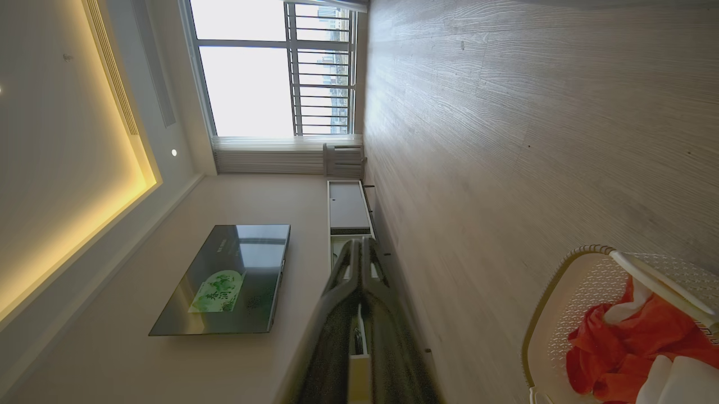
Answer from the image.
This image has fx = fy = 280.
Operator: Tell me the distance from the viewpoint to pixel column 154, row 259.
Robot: Somewhere near 243 cm.
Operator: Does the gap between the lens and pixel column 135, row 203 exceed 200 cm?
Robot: yes
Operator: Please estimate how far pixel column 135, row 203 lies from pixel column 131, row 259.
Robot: roughly 61 cm
